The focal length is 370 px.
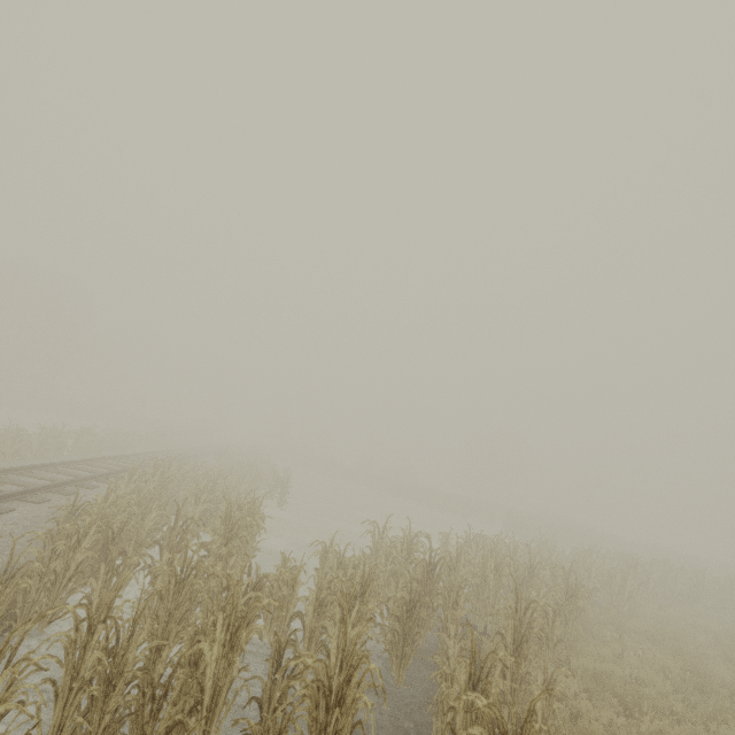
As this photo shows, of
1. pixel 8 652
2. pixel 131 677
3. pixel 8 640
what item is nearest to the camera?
pixel 8 640

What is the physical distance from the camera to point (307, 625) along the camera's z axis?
5.50 meters

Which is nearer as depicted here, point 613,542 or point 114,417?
point 613,542

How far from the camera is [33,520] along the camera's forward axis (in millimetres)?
7750

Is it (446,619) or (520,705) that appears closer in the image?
(520,705)

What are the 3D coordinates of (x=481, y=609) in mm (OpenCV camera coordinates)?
(2903, 6141, 9336)

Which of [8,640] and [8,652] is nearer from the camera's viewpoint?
[8,640]

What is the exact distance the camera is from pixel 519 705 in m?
5.53

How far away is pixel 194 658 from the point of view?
386 centimetres

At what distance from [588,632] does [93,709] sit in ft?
39.4

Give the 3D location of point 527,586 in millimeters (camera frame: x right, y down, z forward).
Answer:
(4588, 6265, 10523)

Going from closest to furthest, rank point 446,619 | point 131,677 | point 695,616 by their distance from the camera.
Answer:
point 131,677 < point 446,619 < point 695,616

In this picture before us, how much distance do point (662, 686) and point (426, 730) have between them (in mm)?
5610

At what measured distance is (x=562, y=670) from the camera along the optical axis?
521cm

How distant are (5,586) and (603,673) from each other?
10926mm

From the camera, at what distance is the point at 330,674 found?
3.44 m

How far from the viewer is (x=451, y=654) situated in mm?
6117
